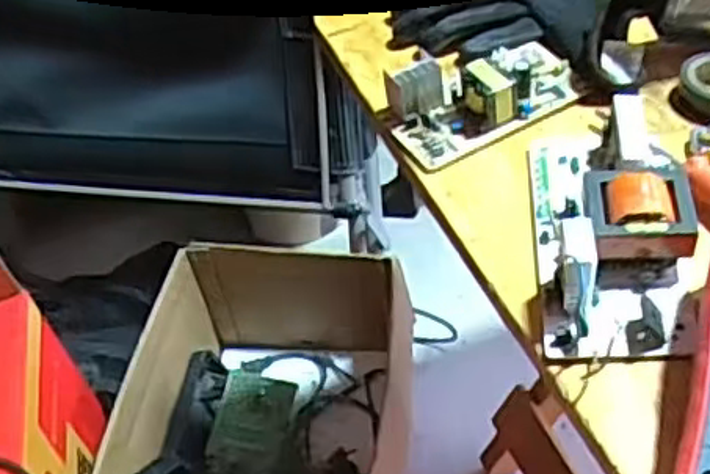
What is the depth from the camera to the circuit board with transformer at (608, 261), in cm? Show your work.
Edges: (615, 95), (633, 360)
Actual size parallel to the image plane ~ 14.2 cm
Apparent size = sqrt((633 - 615)**2 + (360 - 95)**2) = 266 px
Focal length ~ 920 px
Distance = focal length * actual size / apparent size = 920 * 14.2 / 266 = 49.1 cm
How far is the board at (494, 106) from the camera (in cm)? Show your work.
Edges: (390, 135), (560, 59)
Actual size parallel to the image plane ~ 11.6 cm
Apparent size = sqrt((560 - 390)**2 + (135 - 59)**2) = 186 px
Distance = focal length * actual size / apparent size = 920 * 11.6 / 186 = 57.4 cm
